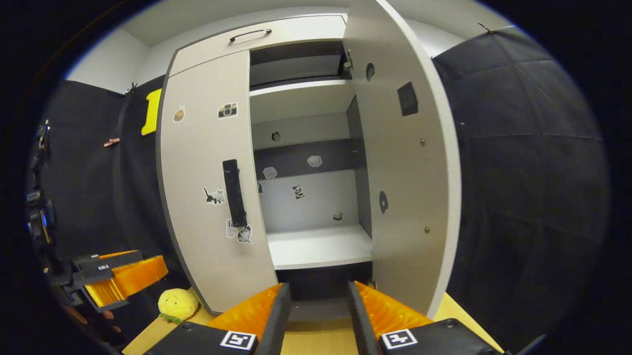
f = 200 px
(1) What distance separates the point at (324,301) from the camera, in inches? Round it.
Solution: 19
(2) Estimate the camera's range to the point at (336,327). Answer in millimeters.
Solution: 445
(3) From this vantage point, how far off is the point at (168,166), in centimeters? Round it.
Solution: 37
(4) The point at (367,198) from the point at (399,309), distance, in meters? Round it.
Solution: 0.46
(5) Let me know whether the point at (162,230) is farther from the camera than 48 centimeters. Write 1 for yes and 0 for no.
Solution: 1
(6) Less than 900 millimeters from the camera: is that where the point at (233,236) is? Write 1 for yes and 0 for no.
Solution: 1
